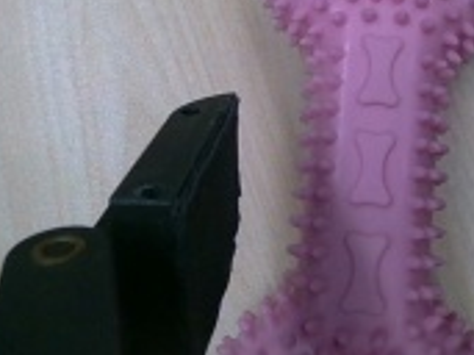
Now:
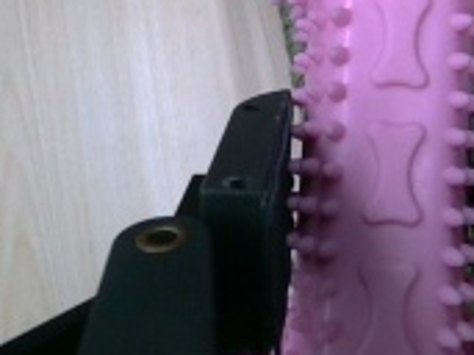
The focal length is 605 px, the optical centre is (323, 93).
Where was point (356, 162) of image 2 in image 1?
moved
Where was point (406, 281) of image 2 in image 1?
moved
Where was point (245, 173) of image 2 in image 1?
on the gripper
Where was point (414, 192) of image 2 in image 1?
moved
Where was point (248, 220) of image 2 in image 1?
on the gripper
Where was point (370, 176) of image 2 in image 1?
moved
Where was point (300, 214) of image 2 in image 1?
on the gripper
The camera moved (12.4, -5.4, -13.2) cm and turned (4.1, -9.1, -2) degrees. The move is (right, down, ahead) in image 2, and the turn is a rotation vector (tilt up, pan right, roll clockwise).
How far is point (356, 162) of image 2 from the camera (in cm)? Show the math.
Same point in image 1: it moved, so can't triangulate
Estimated depth ~ 8.8 cm
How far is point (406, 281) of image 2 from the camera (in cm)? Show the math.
Same point in image 1: it moved, so can't triangulate
Estimated depth ~ 8.3 cm
